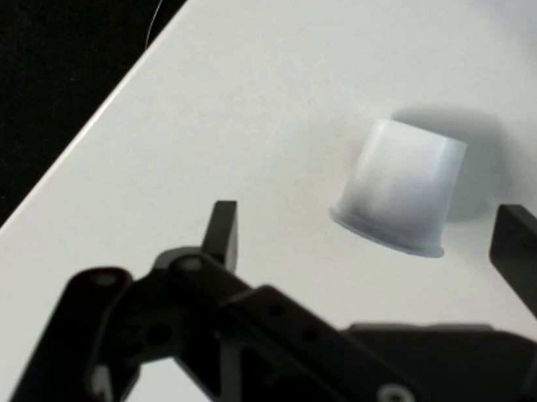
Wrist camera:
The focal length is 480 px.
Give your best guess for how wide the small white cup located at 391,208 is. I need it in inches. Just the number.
1.5

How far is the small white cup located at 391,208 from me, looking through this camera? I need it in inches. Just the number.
7.2

